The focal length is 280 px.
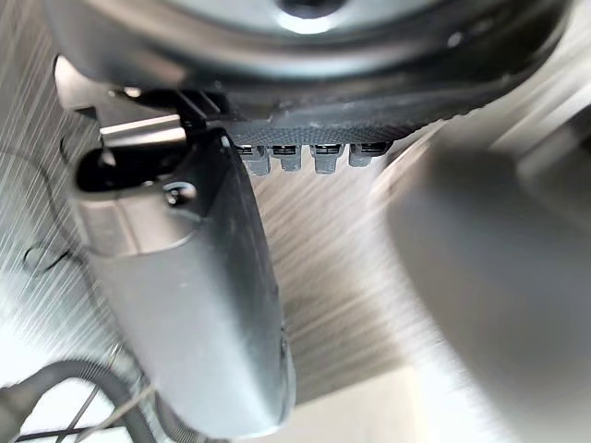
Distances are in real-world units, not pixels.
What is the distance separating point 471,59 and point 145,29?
1.98 inches

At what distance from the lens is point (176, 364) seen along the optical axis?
60 mm

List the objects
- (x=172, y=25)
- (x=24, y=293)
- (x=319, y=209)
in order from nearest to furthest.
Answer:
(x=172, y=25) → (x=319, y=209) → (x=24, y=293)

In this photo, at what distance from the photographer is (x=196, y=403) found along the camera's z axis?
0.069m

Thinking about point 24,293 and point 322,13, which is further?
point 24,293

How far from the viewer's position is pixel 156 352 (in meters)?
0.058

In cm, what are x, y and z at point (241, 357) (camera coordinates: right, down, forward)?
(-1.4, 2.9, 6.2)

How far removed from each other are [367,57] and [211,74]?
2.5cm

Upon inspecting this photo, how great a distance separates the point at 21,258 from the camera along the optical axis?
974 millimetres

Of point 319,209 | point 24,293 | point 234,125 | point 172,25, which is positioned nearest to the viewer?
point 172,25

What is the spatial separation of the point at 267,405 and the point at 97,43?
83 millimetres

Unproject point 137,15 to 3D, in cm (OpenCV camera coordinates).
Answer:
(-2.3, -2.9, 3.8)

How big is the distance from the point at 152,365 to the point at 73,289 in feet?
3.996

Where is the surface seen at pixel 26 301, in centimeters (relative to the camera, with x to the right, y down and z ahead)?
(-108.3, 29.3, 106.1)

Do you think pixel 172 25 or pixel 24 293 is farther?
pixel 24 293

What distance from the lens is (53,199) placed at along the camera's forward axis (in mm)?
843

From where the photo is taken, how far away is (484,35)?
0.141 feet

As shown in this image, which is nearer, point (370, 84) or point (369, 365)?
point (370, 84)

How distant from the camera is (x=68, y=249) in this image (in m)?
0.906

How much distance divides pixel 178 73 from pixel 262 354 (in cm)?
6.0

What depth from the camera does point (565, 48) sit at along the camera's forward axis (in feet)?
1.467

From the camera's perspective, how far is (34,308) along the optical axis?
3.493 ft
